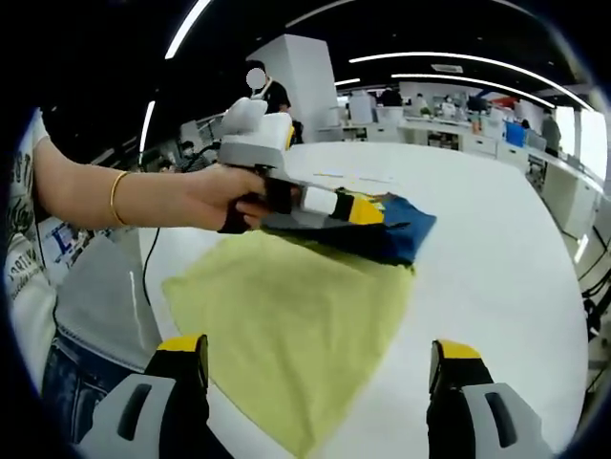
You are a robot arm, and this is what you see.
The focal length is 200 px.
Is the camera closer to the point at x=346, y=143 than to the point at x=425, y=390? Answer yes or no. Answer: no
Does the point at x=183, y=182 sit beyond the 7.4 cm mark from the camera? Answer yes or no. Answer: yes
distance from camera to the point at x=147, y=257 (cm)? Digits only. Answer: 41.1
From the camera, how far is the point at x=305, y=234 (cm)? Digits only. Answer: 33.6
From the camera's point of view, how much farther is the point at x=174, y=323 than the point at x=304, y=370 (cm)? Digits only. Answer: 6.8
